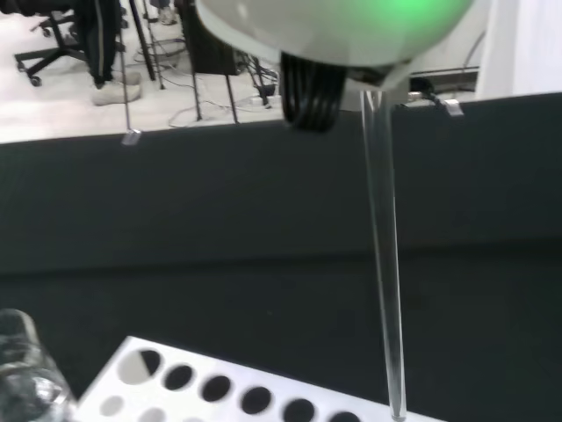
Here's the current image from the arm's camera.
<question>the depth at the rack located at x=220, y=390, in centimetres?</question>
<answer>It's 36.0 centimetres away.</answer>
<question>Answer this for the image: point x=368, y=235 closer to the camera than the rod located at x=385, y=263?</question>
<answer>No</answer>
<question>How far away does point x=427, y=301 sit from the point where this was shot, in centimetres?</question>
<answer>50.1 centimetres or so.</answer>
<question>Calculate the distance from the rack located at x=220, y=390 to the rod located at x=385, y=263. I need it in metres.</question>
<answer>Roughly 0.207 metres in a straight line.</answer>
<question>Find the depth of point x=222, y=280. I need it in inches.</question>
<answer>That's 21.9 inches.</answer>
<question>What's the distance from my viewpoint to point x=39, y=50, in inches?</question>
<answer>Depth: 134.7 inches.</answer>
